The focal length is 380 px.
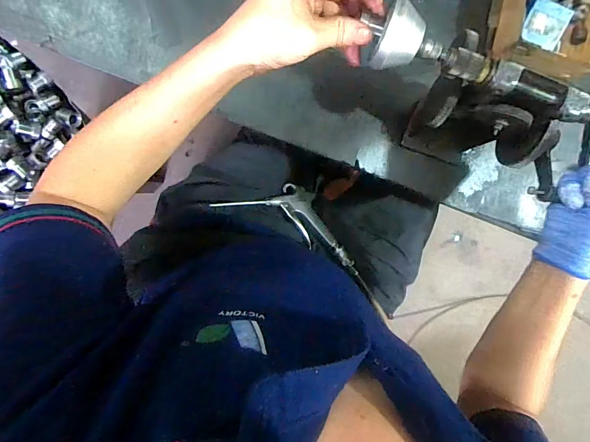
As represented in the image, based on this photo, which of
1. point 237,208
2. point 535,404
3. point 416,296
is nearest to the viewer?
point 535,404

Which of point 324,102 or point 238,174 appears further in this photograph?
point 238,174

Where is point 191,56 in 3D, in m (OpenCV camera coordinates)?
(-0.080, -0.127, 0.290)

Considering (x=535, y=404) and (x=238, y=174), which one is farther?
(x=238, y=174)

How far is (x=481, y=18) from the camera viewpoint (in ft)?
1.558

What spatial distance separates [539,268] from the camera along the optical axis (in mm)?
396

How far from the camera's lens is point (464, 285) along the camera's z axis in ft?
3.772

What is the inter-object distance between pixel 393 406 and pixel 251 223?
14.28 inches

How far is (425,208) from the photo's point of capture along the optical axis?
606 millimetres

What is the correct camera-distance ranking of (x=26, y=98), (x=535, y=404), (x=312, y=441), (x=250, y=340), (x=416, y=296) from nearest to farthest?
(x=312, y=441) < (x=250, y=340) < (x=535, y=404) < (x=26, y=98) < (x=416, y=296)

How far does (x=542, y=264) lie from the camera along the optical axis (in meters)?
0.394

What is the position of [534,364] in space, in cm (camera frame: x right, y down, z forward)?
(25.3, 15.2, 39.7)

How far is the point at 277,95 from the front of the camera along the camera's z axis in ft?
1.456

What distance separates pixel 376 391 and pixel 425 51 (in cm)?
25.7

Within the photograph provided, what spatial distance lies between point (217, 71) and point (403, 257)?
43.5 centimetres

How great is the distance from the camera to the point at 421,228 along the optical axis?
61.4 centimetres

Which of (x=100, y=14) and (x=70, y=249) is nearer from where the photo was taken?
(x=70, y=249)

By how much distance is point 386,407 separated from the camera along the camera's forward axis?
233 mm

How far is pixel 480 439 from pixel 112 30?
19.76 inches

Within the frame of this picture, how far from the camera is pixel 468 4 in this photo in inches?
18.46

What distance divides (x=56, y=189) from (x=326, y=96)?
305 millimetres

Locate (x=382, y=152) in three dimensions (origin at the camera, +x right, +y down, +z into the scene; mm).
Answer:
(111, -86, 473)

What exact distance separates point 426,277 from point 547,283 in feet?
2.579
